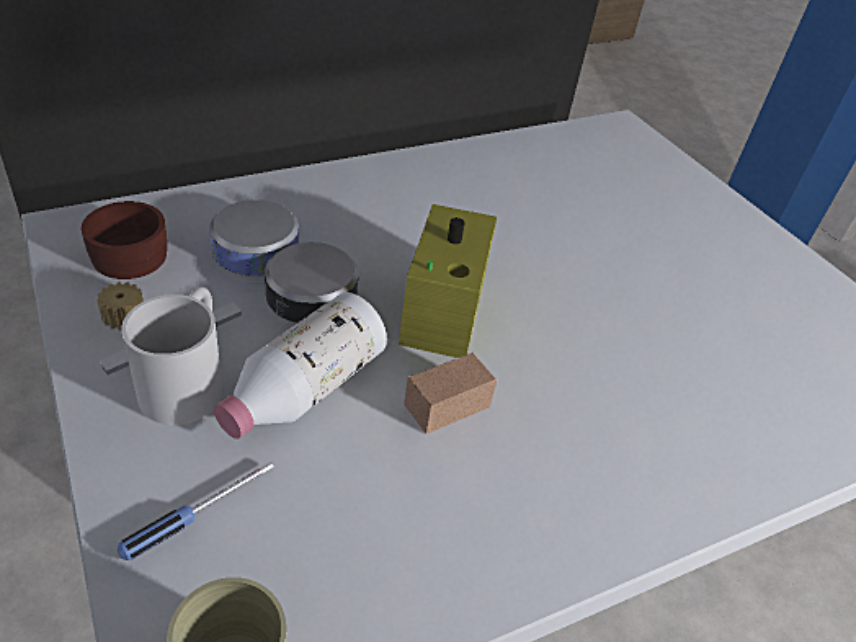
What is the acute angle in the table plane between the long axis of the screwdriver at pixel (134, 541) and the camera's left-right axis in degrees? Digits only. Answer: 42
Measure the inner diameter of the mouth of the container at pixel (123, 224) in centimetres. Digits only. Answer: 6.6
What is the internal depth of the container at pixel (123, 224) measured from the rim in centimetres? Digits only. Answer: 3.5
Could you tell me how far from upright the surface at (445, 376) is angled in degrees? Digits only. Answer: 90
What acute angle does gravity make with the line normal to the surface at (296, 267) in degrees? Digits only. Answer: 0
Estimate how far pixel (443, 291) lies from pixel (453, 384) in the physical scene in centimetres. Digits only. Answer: 7.8
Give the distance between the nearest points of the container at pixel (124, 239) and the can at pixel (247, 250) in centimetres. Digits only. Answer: 4.1
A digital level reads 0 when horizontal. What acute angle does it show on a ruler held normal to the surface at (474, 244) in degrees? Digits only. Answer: 90
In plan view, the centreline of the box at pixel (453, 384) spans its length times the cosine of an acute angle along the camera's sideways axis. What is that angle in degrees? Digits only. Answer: 32
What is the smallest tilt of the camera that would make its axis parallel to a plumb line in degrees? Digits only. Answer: 47
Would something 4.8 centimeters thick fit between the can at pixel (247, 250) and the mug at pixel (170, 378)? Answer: yes
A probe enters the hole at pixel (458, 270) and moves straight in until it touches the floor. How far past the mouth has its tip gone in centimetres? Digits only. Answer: 1.1
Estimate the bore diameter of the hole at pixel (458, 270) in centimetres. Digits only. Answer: 1.9
